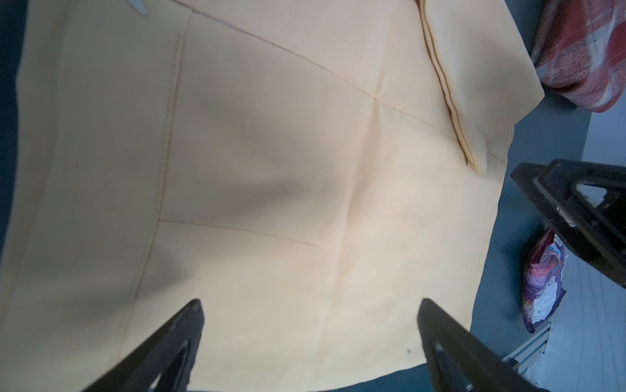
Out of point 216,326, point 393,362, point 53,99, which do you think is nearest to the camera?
point 53,99

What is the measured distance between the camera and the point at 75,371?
3.97 inches

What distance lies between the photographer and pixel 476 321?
0.313m

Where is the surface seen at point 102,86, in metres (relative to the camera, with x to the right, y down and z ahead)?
(-0.086, -0.040, 0.091)

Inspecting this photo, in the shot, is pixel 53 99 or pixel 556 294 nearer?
pixel 53 99

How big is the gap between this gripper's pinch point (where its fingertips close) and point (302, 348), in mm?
84

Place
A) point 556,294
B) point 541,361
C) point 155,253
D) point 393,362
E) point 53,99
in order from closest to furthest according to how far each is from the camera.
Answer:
point 53,99
point 155,253
point 393,362
point 556,294
point 541,361

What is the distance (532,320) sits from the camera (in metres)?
0.379

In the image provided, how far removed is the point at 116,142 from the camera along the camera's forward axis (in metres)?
0.095

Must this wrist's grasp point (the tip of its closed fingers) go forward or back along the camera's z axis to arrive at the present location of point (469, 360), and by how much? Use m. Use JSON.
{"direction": "back", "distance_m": 0.028}

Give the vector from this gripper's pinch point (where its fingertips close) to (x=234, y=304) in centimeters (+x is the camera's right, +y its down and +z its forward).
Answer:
(-4.5, 1.3, 3.8)

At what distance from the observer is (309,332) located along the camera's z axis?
0.158 meters

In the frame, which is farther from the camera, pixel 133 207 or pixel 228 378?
pixel 228 378

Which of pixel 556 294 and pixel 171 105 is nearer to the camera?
pixel 171 105

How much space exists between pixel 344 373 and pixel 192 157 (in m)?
0.195

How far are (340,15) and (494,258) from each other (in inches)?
14.01

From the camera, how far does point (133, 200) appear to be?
10.1cm

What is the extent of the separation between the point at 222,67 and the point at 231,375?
0.550ft

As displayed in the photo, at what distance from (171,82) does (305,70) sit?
6.9cm

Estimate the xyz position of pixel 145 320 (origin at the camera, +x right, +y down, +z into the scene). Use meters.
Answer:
(-0.084, 0.062, 0.111)

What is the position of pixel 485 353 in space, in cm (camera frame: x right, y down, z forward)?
(5.2, 4.5, 6.5)

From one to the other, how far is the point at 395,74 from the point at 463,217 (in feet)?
0.552

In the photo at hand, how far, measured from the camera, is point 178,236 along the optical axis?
4.43 inches

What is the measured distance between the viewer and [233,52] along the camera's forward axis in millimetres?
110

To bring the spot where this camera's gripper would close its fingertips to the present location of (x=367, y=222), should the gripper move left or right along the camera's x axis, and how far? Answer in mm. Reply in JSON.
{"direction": "right", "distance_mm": 44}

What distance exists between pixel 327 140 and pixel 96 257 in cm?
12.9

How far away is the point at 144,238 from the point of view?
10.6 centimetres
